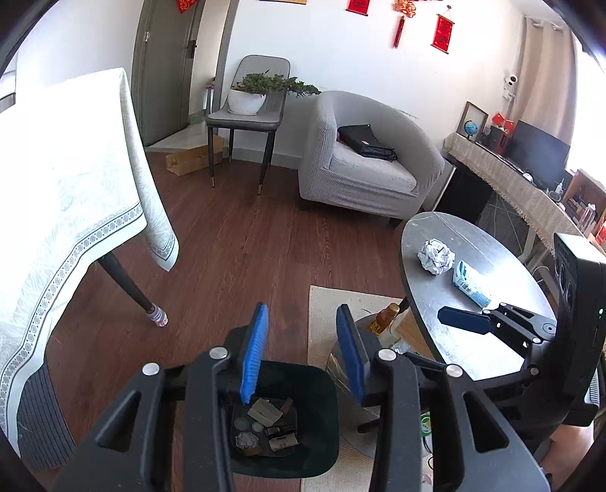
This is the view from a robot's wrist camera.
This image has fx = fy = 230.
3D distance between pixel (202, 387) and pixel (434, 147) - 136.6 cm
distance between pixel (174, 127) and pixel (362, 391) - 272.8 cm
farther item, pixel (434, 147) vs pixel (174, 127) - Pixel (174, 127)
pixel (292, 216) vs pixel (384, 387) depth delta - 117.1 cm
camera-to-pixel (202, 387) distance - 5.7 cm
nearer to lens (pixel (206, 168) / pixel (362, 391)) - Pixel (362, 391)
